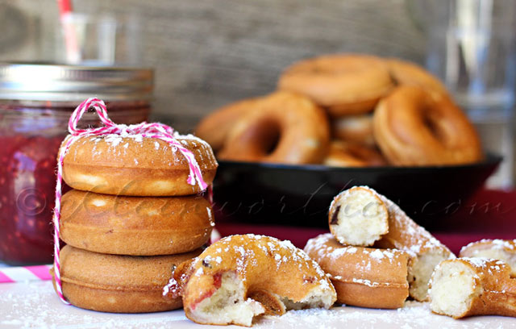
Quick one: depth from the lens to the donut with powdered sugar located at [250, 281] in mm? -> 399
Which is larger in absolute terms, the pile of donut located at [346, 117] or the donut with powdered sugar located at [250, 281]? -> pile of donut
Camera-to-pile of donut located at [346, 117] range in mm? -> 593
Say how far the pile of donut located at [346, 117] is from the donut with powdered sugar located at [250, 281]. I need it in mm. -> 216
